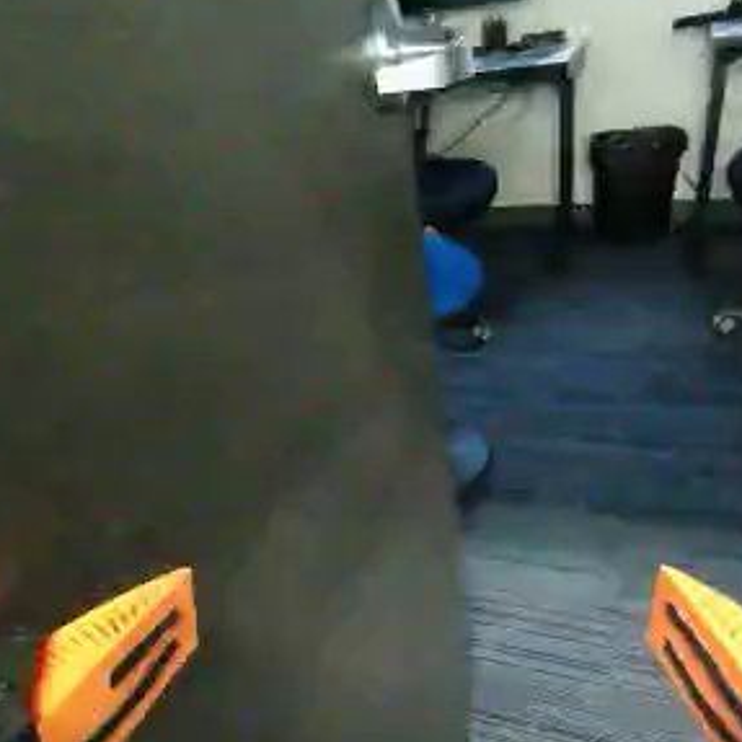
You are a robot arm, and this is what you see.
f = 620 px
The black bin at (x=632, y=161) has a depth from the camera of 2.4 meters.
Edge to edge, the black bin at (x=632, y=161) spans 0.3 meters.
